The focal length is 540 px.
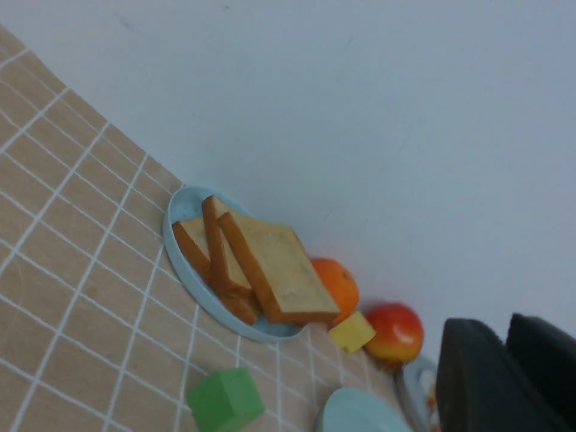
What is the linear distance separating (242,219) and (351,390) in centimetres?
20.2

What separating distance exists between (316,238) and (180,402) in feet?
0.978

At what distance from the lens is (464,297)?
26.74 inches

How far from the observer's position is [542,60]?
20.74 inches

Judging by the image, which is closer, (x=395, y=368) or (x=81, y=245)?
(x=81, y=245)

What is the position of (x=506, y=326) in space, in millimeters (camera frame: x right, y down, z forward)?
(283, 144, 705)

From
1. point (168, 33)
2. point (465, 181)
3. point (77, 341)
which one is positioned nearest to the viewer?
point (77, 341)

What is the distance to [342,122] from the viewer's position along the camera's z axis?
0.556 meters

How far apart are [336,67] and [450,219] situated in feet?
0.732

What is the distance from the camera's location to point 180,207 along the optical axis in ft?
1.721

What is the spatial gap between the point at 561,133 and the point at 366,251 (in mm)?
241

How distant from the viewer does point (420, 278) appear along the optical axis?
662 mm

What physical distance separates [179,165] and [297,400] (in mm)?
270

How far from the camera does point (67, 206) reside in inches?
16.34

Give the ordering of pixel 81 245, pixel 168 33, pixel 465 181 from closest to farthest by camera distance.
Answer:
1. pixel 81 245
2. pixel 168 33
3. pixel 465 181

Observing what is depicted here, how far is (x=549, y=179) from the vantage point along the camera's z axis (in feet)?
1.952

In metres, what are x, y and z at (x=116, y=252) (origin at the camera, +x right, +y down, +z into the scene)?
(-0.134, 0.029, 0.425)

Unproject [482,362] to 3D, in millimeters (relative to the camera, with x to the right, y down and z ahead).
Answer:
(34, 26, 96)

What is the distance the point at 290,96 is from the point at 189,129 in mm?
109

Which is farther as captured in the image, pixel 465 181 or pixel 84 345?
pixel 465 181

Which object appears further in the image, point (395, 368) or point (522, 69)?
point (395, 368)

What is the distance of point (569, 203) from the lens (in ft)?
2.004

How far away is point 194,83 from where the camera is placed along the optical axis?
0.533 metres
